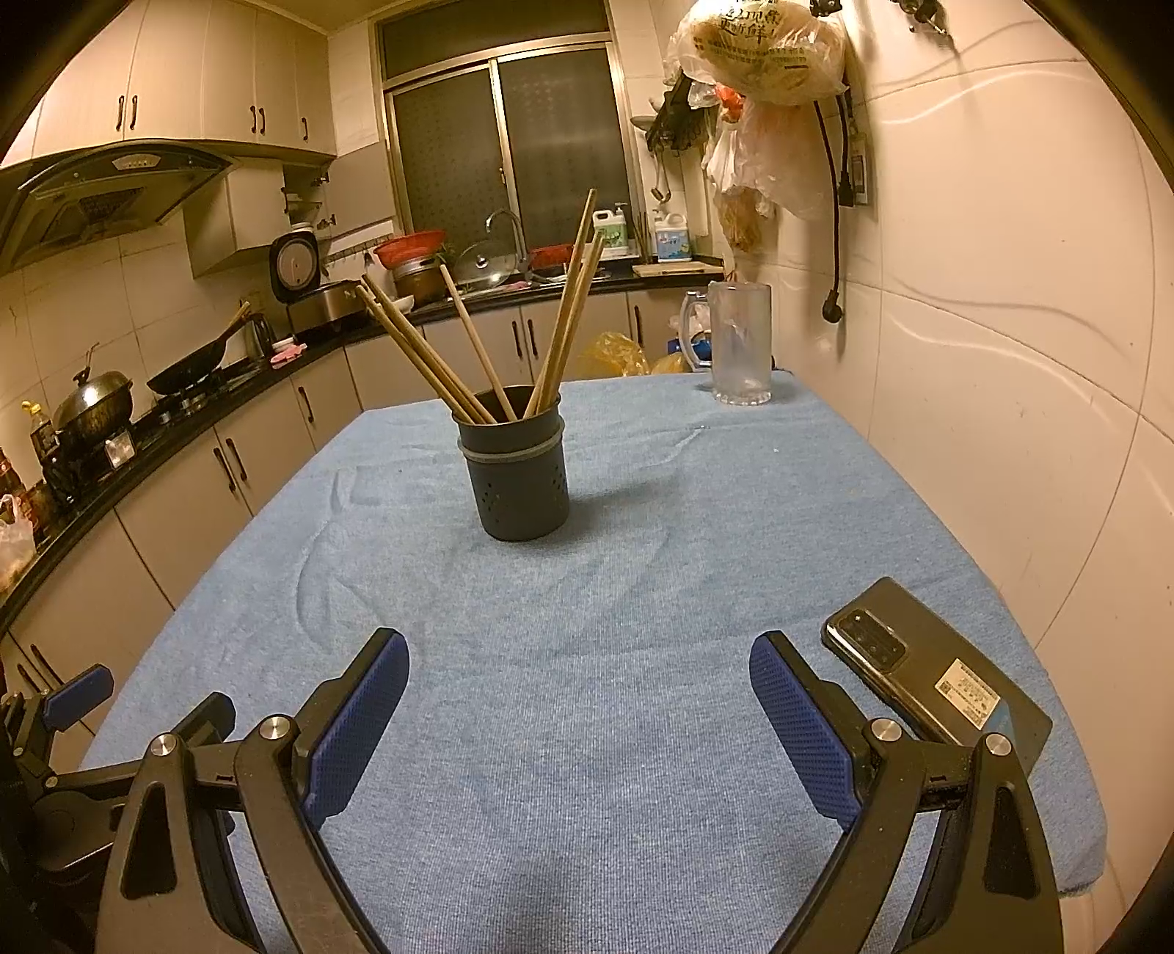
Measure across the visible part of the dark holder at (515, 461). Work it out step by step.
Physical size: about 7.0 cm
Opposite edges: (470, 475), (562, 452)
Apparent size = sqrt((562 - 470)^2 + (475 - 452)^2) = 95 px
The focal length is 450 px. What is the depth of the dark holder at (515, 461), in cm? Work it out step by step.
Depth = focal length * physical size / apparent size = 450 * 7.0 / 95 = 33.2 cm
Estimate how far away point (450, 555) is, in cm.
34.2
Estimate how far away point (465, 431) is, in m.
0.30
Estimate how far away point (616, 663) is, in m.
0.24
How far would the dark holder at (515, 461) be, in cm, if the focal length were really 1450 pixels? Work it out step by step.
Depth = focal length * physical size / apparent size = 1450 * 7.0 / 95 = 106.8 cm
